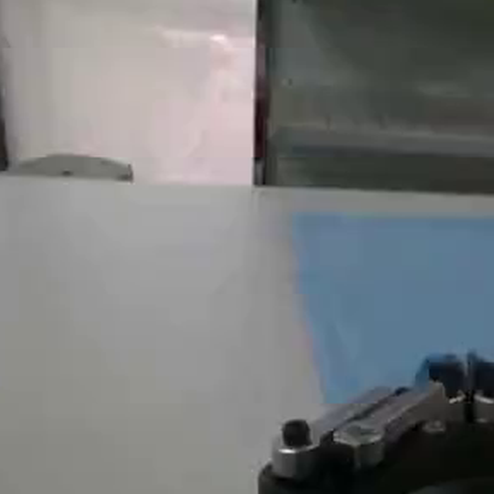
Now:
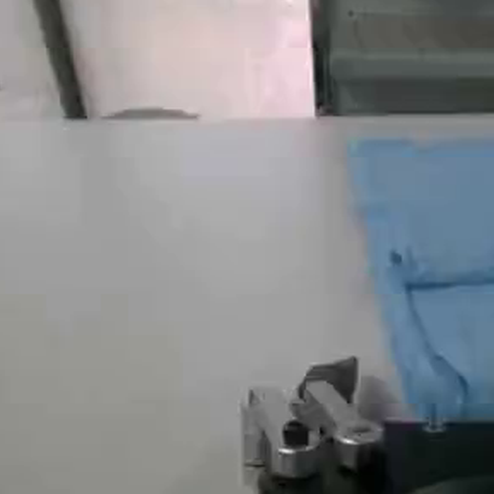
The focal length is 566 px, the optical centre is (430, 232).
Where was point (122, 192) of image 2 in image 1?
[75, 249]
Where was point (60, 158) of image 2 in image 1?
[12, 213]
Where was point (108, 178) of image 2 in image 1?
[61, 235]
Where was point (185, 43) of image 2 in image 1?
[119, 92]
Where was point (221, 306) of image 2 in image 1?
[171, 355]
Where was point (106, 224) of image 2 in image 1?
[62, 279]
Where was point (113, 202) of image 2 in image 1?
[67, 258]
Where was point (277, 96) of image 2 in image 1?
[210, 150]
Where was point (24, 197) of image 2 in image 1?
out of view
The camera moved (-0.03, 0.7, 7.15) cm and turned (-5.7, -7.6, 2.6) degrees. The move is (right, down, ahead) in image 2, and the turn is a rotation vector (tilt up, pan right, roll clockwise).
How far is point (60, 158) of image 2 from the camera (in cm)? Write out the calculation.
Match in image 1: (12, 213)
Lens distortion: too large to triangulate
Depth ≈ 42.8 cm
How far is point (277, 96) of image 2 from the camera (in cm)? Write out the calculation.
Match in image 1: (210, 150)
Lens distortion: small
With the camera's turn undone = (210, 150) rotated by (5.7, 7.6, -2.6) degrees = (285, 104)
Shift in x = 285 − 277 = 8 px, too small to triangulate
Depth ≈ 157.6 cm
